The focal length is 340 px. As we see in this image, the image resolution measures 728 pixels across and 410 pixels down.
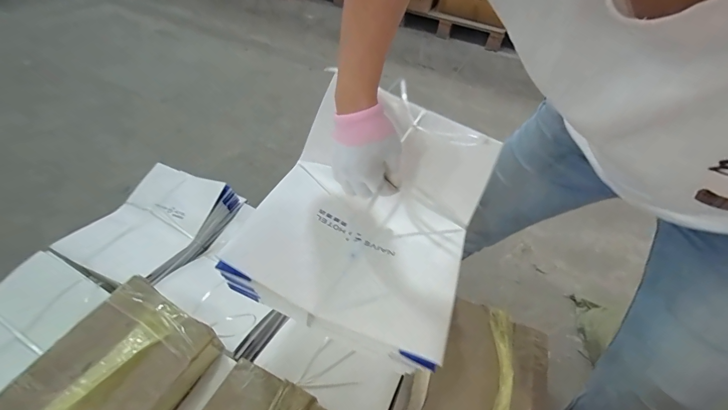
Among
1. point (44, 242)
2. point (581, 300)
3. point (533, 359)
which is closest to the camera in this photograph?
point (533, 359)

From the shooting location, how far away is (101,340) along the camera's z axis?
0.477 metres

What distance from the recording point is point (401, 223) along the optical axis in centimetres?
47.4

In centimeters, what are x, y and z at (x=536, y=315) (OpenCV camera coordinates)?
(55.0, 35.2, 108.4)

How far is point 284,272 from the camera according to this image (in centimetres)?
37.5

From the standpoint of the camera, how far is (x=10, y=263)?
122.5 centimetres

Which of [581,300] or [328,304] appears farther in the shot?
[581,300]

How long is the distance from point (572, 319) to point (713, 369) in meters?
0.729

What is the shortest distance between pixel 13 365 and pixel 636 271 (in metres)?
1.736

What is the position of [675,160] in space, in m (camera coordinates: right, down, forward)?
(0.177, -0.026, 0.194)

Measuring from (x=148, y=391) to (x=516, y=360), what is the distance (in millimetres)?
577

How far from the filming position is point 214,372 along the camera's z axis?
0.550 metres

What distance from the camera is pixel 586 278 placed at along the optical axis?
1.185 metres

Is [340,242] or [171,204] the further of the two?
[171,204]

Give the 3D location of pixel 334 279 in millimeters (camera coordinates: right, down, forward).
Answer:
(-34, 85, 388)

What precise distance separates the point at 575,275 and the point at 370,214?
3.436 ft

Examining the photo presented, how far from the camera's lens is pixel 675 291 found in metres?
0.423

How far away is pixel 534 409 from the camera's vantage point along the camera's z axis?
1.836ft

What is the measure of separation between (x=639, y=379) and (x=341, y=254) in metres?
0.436

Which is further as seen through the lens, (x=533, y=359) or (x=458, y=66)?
(x=458, y=66)

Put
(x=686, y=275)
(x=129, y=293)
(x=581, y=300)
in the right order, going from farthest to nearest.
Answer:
(x=581, y=300), (x=129, y=293), (x=686, y=275)

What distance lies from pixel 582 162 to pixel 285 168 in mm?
1200

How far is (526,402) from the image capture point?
565 mm
